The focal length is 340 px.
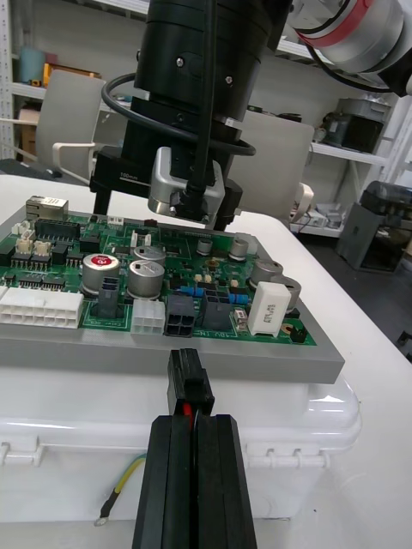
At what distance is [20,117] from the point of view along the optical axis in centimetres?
212.4

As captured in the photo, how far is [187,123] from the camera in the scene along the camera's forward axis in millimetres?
215

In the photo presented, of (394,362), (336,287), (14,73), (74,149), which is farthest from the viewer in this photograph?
(14,73)

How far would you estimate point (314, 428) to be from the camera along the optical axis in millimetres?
173

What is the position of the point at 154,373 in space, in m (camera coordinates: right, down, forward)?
(-0.021, 0.043, 0.145)

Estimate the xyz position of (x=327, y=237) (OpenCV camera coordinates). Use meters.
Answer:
(1.125, -0.327, 3.043)

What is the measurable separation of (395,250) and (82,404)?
3088 mm

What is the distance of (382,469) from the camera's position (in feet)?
0.914

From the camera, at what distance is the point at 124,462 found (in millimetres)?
174

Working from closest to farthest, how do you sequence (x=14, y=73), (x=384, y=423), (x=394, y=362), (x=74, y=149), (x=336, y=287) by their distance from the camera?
(x=384, y=423), (x=394, y=362), (x=336, y=287), (x=74, y=149), (x=14, y=73)

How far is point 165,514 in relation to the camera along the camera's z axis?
0.076m

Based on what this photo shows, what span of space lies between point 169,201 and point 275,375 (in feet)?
0.326

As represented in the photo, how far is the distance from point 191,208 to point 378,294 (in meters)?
2.494

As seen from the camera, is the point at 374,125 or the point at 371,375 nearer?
the point at 371,375

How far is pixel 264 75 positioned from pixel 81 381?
120.25 inches

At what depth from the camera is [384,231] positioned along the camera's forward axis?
8.792ft

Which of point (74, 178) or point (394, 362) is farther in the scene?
point (74, 178)

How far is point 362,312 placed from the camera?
536 millimetres

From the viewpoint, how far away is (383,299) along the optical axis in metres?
2.257

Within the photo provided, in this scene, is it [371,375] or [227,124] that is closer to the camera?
[227,124]

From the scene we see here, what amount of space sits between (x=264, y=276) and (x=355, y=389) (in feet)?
0.825

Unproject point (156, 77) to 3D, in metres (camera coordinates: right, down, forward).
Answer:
(-0.030, -0.126, 0.214)

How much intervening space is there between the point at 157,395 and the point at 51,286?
0.075 m
